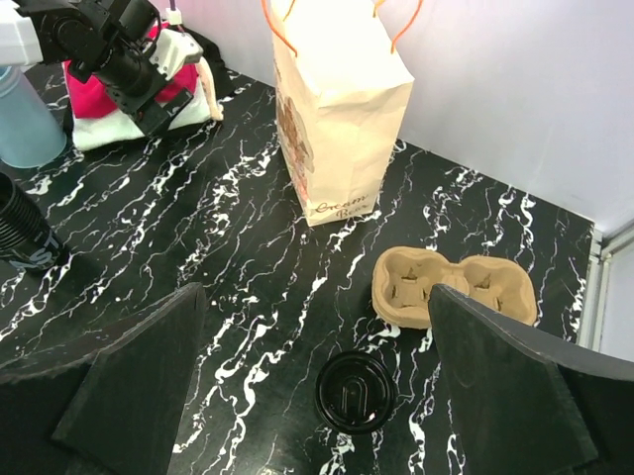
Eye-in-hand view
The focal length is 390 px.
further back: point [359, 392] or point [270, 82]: point [270, 82]
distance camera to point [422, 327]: 20 inches
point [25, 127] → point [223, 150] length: 12 inches
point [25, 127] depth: 24 inches
